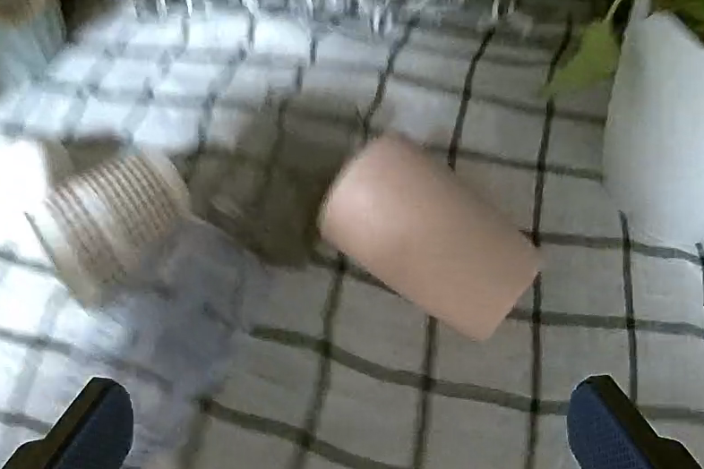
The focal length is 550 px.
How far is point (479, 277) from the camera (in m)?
0.259
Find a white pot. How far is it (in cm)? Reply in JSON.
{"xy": [701, 142], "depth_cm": 23.6}
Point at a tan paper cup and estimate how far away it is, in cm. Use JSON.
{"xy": [398, 211], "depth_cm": 26.8}
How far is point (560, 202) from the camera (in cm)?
34.0
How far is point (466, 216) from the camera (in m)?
0.268
